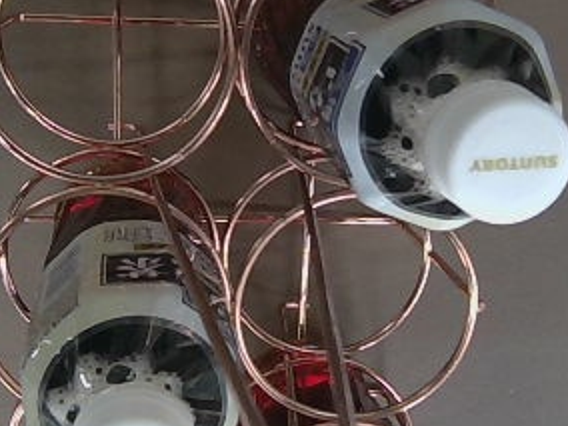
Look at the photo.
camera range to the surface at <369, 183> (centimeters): 26.8
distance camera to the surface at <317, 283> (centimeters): 40.6
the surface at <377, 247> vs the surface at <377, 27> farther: surface at <377, 247>
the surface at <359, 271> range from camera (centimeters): 44.3
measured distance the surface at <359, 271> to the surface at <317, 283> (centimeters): 4.3
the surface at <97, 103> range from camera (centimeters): 42.3
